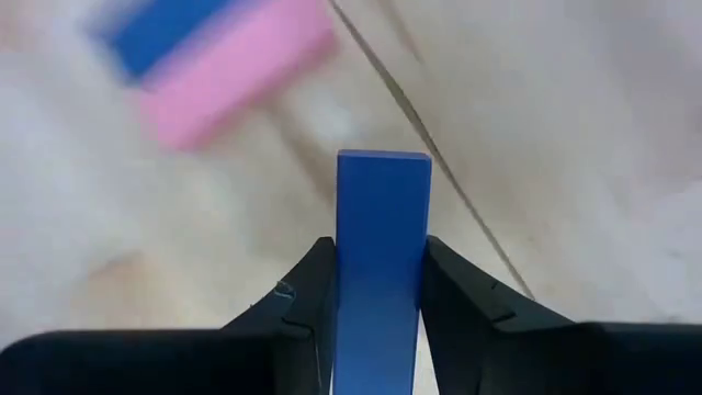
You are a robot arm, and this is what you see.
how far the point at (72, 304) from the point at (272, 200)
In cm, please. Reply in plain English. Going straight from the point at (72, 304) to the point at (272, 200) covers 12.3 cm.
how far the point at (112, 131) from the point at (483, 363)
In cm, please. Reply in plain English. Going straight from the point at (112, 131) to the point at (483, 363) covers 16.6 cm.
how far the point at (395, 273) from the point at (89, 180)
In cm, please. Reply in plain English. Going straight from the point at (395, 273) to the point at (89, 180) covers 14.9 cm.
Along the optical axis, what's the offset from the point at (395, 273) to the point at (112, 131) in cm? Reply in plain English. Relative to the camera, the point at (112, 131) is deeper than the point at (395, 273) by 6.1 cm.
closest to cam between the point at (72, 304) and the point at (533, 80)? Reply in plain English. Of the two, the point at (72, 304) and the point at (533, 80), the one nearest the camera is the point at (533, 80).
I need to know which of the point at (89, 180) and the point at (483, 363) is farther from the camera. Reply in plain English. Between the point at (89, 180) and the point at (483, 363), the object deeper in the scene is the point at (89, 180).
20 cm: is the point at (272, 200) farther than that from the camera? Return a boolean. false
